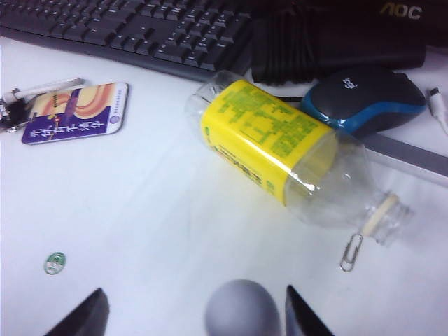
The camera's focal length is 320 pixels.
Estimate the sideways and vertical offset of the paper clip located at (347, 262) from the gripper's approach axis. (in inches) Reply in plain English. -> The in-plane displacement from the gripper axis to the paper clip located at (347, 262) amounts to 3.5 inches right and 3.4 inches down.
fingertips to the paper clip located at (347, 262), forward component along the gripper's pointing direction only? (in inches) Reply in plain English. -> The forward distance from the fingertips along the gripper's axis to the paper clip located at (347, 262) is 3.6 inches.
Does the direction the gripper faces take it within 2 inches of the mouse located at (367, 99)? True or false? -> False.
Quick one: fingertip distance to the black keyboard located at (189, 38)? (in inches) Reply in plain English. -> Straight-line range from the fingertips to the black keyboard located at (189, 38): 11.4 inches.
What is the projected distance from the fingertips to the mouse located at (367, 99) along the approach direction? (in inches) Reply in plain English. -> Depth-wise, along the approach, the mouse located at (367, 99) lies in front of the fingers by 6.4 inches.
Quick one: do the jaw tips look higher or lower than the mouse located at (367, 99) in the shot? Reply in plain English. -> The jaw tips are lower in the shot.
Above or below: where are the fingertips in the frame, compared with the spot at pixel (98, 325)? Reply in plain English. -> In the frame, the fingertips are above the spot at pixel (98, 325).
